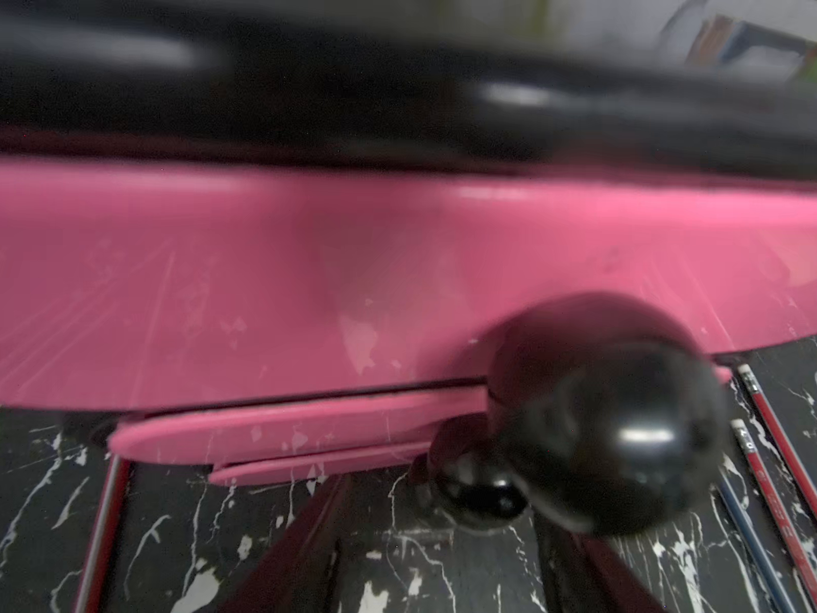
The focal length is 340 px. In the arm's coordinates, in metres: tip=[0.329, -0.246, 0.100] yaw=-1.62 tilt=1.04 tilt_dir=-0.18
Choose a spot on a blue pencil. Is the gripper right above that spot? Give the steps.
Blue pencil: pixel (728, 496)
Where the gripper would land: (406, 509)
Gap right in the picture ≈ 0.189 m
Gap up in the picture ≈ 0.006 m
Picture right, in the arm's axes = (cos(yaw), sin(yaw)) = (cos(-1.62), sin(-1.62)) = (-0.049, -0.999)
Picture up, in the arm's axes = (-sin(yaw), cos(yaw)) = (0.999, -0.049)
Move = gap right * picture right + gap up * picture up = 0.189 * (-0.049, -0.999) + 0.006 * (0.999, -0.049) = (-0.003, -0.189) m
Goal = tip + move = (0.329, -0.246) + (-0.003, -0.189) = (0.326, -0.435) m
Distance to move = sqrt((-0.003)^2 + (-0.189)^2) = 0.189 m
Lined up (within 0.02 m)? 0.189 >= 0.02, so no
